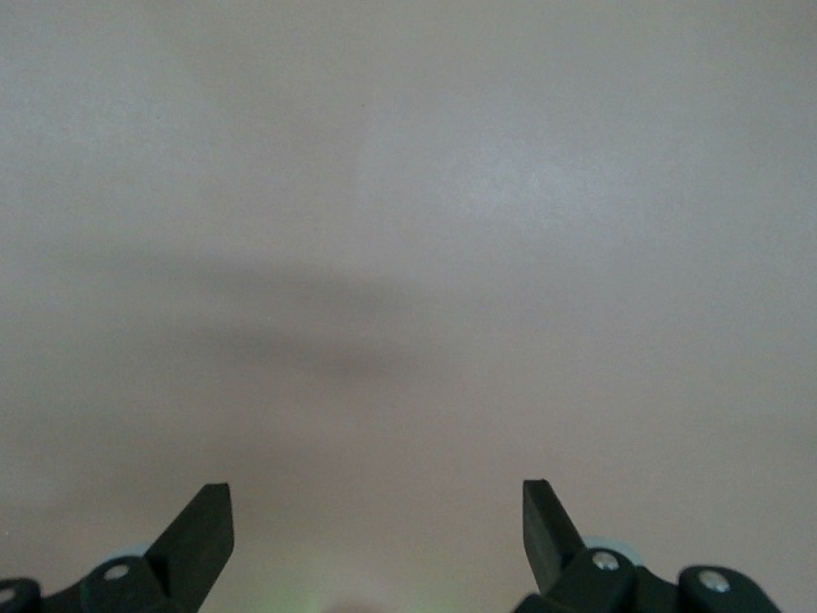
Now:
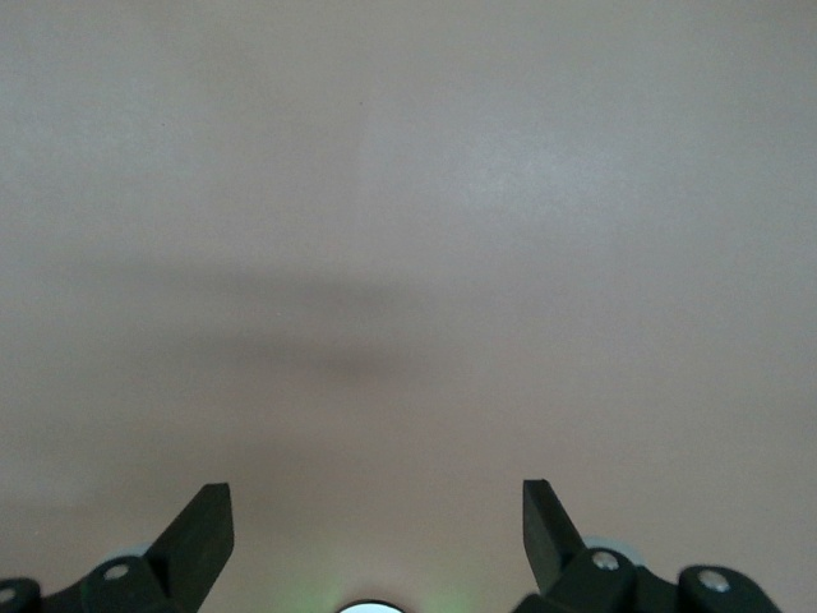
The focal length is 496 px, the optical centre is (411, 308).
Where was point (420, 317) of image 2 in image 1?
[414, 327]
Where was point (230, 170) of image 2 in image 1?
[225, 168]
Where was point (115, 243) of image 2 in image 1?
[103, 237]
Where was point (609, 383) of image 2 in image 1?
[605, 404]
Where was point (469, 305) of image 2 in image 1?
[465, 318]
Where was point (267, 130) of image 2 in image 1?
[265, 129]
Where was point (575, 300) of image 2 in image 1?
[574, 317]
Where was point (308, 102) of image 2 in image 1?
[308, 102]
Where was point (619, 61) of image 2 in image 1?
[630, 75]
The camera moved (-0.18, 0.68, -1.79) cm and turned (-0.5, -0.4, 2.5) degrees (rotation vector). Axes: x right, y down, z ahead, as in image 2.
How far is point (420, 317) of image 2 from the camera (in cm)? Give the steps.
Same point in image 1: (414, 327)
Lens distortion: small
With the camera's turn undone = (414, 327) rotated by (0.5, 0.4, -2.5) degrees = (418, 322)
Disparity in y = 322 − 317 = 5 px, too small to triangulate
Estimated depth ≈ 62.8 cm
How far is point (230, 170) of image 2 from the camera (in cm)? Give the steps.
Same point in image 1: (225, 168)
Lens distortion: small
With the camera's turn undone = (225, 168) rotated by (0.5, 0.4, -2.5) degrees = (222, 172)
Disparity in x = 222 − 230 = -8 px, too small to triangulate
Estimated depth ≈ 60.3 cm
